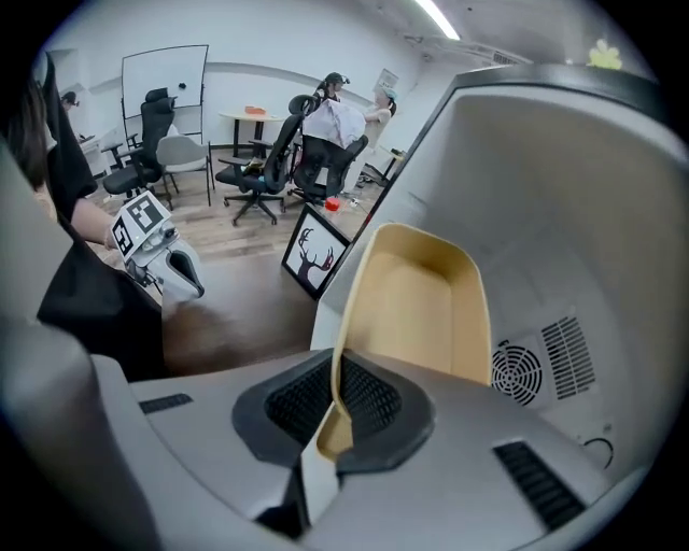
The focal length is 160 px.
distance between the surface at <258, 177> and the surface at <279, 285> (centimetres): 122.2
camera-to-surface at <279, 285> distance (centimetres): 42.7
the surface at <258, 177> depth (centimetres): 116.8
